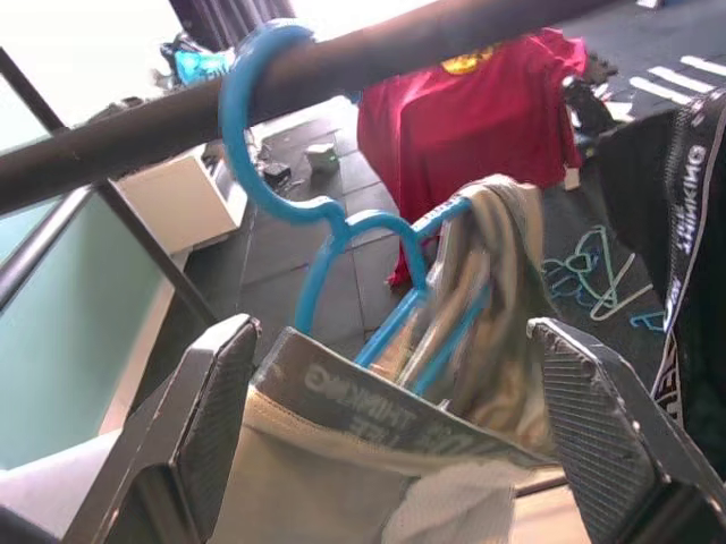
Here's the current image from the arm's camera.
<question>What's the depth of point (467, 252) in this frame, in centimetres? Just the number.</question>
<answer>23.5</answer>
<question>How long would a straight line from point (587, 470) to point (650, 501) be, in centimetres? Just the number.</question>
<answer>1.7</answer>
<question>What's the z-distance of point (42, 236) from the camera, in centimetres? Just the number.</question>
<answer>42.6</answer>
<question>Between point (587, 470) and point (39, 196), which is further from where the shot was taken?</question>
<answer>point (39, 196)</answer>
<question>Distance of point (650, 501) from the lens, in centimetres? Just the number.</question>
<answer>6.6</answer>
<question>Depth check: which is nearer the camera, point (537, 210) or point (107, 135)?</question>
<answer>point (107, 135)</answer>
